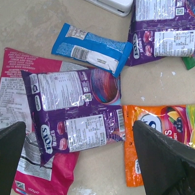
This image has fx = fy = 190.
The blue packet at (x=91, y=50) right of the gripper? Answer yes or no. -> yes
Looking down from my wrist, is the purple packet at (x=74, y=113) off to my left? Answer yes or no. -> yes
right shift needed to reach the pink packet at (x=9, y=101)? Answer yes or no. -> no
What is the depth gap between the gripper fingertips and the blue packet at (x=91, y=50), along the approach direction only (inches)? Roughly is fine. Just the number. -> 7
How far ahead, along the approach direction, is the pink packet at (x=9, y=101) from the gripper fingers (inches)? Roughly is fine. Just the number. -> 5
